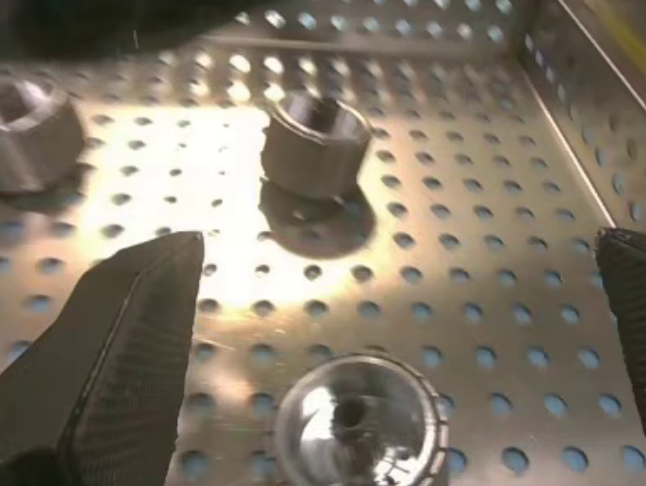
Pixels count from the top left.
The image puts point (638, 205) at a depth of 21.4 centimetres.
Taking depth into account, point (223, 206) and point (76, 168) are 5.2 centimetres apart.
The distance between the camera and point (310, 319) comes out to 17.8 centimetres.
